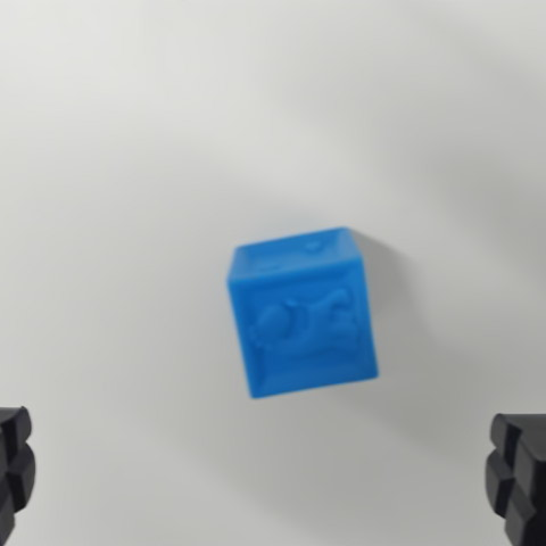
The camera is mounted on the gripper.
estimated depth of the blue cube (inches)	9
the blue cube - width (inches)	2
